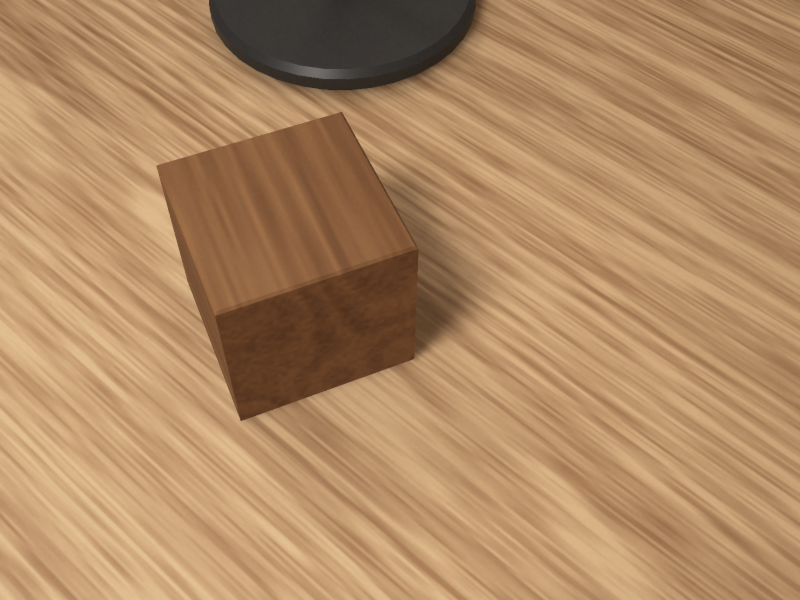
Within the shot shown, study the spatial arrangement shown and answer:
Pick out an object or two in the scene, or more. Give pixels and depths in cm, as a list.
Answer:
- cube (294,262): 20.3 cm

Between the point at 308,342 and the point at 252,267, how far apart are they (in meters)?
0.023

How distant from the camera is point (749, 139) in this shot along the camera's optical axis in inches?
11.25

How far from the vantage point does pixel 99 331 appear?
245 mm

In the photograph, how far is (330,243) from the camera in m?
0.206

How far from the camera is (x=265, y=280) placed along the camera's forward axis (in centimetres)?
20.0

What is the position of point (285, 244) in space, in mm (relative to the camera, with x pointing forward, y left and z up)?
(206, 24, 11)

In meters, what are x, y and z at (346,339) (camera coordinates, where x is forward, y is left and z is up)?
(0.222, 0.012, -0.009)

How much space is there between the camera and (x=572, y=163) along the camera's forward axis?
0.280m

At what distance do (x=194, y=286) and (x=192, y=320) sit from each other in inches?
0.73

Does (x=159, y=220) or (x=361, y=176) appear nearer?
(x=361, y=176)

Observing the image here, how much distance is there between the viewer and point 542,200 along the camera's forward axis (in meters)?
0.271

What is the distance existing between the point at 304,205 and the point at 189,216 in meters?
0.024

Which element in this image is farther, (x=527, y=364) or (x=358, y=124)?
(x=358, y=124)

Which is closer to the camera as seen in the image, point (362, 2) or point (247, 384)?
point (247, 384)

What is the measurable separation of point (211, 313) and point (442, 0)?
15.0cm

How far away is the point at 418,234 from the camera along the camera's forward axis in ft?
0.866

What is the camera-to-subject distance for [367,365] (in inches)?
9.21
